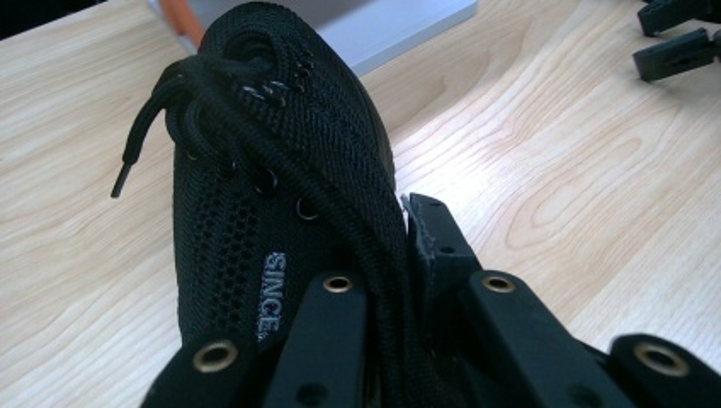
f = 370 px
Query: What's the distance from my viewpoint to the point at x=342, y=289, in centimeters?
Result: 7.5 centimeters
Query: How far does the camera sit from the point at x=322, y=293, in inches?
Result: 2.9 inches
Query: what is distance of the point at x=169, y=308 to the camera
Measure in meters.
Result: 0.210 meters
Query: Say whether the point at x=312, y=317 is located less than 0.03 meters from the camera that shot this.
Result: no
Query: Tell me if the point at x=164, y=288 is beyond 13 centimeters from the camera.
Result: yes
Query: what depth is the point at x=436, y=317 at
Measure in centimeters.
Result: 8.1 centimeters
